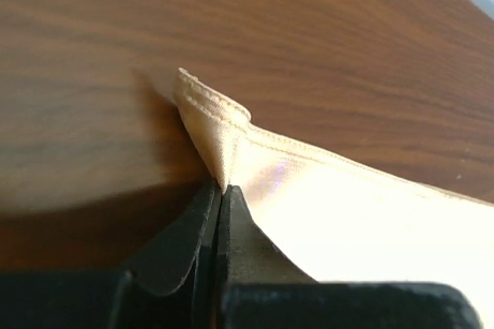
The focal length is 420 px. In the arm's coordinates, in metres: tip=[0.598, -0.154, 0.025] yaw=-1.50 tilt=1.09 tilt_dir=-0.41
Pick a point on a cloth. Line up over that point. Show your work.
Cloth: at (347, 221)
Where the gripper would land: (211, 193)
Offset right in the image ≈ 0.085 m
Offset up in the image ≈ -0.019 m
Image right, in the arm's axes = (cos(yaw), sin(yaw)) = (cos(-1.50), sin(-1.50)) = (0.071, -0.997)
Image up, in the arm's axes = (-sin(yaw), cos(yaw)) = (0.997, 0.071)
Move = offset right · image right + offset up · image up = 0.085 · (0.071, -0.997) + (-0.019) · (0.997, 0.071) = (-0.013, -0.086) m
Goal = tip + move = (0.598, -0.154) + (-0.013, -0.086) = (0.585, -0.240) m
Length of the move = √((-0.013)² + (-0.086)²) = 0.087 m
Lined up already (within 0.02 m)? 0.087 ≥ 0.02, so no
